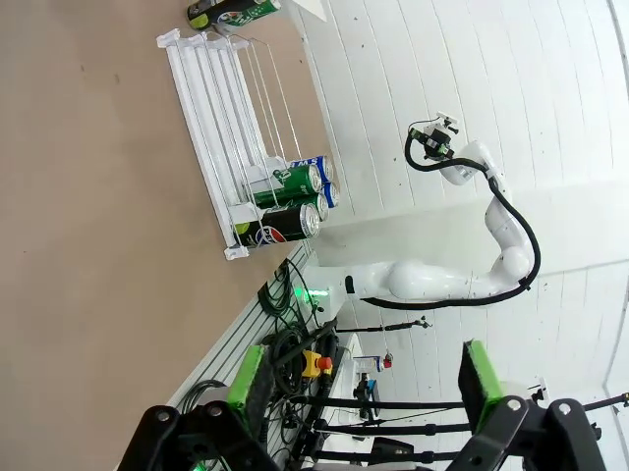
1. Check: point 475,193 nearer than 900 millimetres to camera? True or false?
False.
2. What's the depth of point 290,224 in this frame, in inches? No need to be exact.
Point 290,224 sits about 21 inches away.
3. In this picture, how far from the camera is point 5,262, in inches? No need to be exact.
9 inches from the camera.
